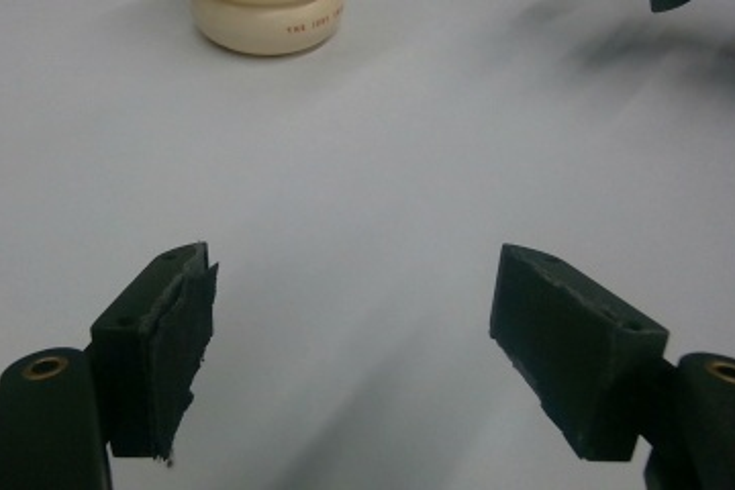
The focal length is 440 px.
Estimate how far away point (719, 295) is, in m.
0.196
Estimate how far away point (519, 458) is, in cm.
15.1
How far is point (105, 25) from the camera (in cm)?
30.9
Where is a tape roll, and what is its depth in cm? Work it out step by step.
Pixel: (268, 27)
Opposite edges: (199, 27), (335, 27)
Size in the image = 335 - 199 = 136 px
Actual size ≈ 8.8 cm
Distance from the camera = focal length × actual size / size in the image = 440 × 8.8 / 136 = 28.5 cm
